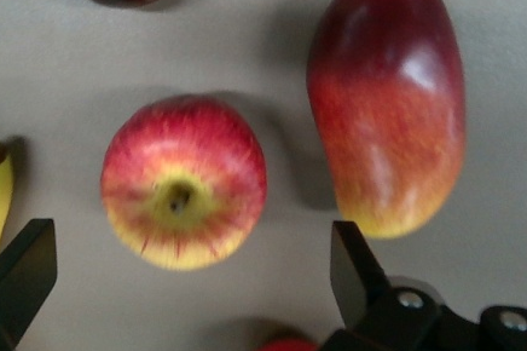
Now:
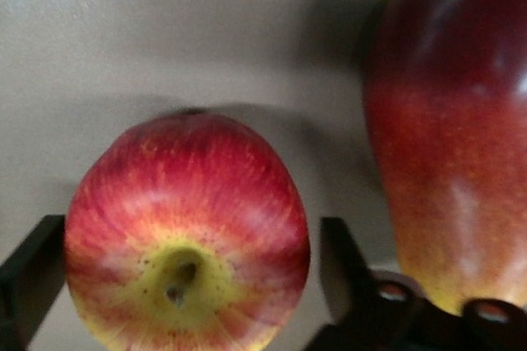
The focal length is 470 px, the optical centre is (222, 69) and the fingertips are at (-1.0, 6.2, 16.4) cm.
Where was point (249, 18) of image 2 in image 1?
[228, 29]
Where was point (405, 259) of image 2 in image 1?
[338, 195]
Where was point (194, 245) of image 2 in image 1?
[187, 174]
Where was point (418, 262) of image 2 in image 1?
[346, 195]
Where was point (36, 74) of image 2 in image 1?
[75, 71]
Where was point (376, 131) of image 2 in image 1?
[313, 104]
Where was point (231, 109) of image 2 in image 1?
[216, 94]
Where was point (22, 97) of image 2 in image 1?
[65, 88]
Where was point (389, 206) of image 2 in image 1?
[326, 159]
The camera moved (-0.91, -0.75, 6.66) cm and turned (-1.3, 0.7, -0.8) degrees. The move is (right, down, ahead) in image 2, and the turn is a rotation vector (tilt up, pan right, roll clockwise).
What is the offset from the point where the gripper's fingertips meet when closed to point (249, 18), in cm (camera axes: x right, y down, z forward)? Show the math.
In image 1: (228, 29)
Lens distortion: small
Corrected for the turn = (228, 29) rotated by (1.3, -0.7, 0.8) degrees = (223, 18)
Parallax in x = 223 − 249 = -26 px
Pixels from centre = 223 − 222 = 1 px
Depth = (focal length × move right − pixels from centre × move ahead) ÷ parallax = (470 × (-0.91) − 1 × 6.66) ÷ (-26) = (-427.7 − 6.66) ÷ (-26) = -434.36 ÷ (-26) = 16.7 cm
Right of the camera = (x − centre x) × depth ÷ focal length = (249 − 222) × 16.7 ÷ 470 = 1.0 cm
Down from the camera = (y − centre y) × depth ÷ focal length = (18 − 69) × 16.7 ÷ 470 = -1.8 cm
Offset = (right, down, depth) − fingertips = (1.0, -1.8, 16.7) − (-1.0, 6.2, 16.4) = (2.0, -8.0, 0.3) cm
Is that point where the fingertips would close? no
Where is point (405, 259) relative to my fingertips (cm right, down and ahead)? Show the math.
In image 1: (338, 195)
Lens distortion: small
Corrected for the turn = (338, 195) rotated by (1.3, -0.7, 0.8) degrees = (330, 185)
Parallax in x = 330 − 405 = -75 px
Pixels from centre = 330 − 222 = 108 px
Depth = (focal length × move right − pixels from centre × move ahead) ÷ parallax = (470 × (-0.91) − 108 × 6.66) ÷ (-75) = (-427.7 − 719.28) ÷ (-75) = -1146.98 ÷ (-75) = 15.3 cm
Right of the camera = (x − centre x) × depth ÷ focal length = (405 − 222) × 15.3 ÷ 470 = 6.0 cm
Down from the camera = (y − centre y) × depth ÷ focal length = (259 − 69) × 15.3 ÷ 470 = 6.2 cm
Offset = (right, down, depth) − fingertips = (6.0, 6.2, 15.3) − (-1.0, 6.2, 16.4) = (7.0, 0.0, -1.1) cm
Is that point where the fingertips would close? no
